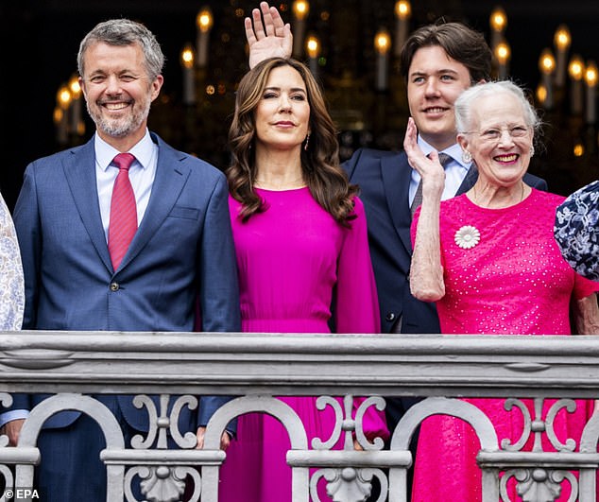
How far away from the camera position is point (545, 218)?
8.52 metres

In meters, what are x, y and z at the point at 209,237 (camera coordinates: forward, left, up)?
(8.32, 0.27, 0.04)

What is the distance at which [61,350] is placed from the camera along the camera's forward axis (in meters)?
7.14

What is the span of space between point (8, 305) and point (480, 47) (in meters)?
2.87

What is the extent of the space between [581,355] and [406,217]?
8.07 feet

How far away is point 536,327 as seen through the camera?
821 centimetres

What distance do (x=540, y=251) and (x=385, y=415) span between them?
0.86m

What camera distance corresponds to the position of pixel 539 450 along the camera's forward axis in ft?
23.1

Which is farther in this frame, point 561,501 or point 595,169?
point 595,169

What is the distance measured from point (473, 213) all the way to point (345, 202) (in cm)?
56

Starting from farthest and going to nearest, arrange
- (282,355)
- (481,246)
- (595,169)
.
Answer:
(595,169)
(481,246)
(282,355)

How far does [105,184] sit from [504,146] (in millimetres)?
1260

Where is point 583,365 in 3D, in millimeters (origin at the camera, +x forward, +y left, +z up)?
(7078, -734, -295)

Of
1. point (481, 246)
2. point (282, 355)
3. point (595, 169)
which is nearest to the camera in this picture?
point (282, 355)

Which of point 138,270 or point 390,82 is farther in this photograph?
point 390,82

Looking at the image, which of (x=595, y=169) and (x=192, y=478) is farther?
(x=595, y=169)

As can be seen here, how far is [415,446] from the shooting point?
8852mm

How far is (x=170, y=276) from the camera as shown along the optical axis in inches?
324

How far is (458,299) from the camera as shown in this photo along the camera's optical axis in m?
8.35

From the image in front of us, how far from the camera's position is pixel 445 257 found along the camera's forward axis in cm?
844

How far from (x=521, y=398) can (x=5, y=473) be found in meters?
1.36

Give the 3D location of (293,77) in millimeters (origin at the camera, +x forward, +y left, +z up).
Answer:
(9234, 21, 586)

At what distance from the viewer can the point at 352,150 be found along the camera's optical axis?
19469 mm
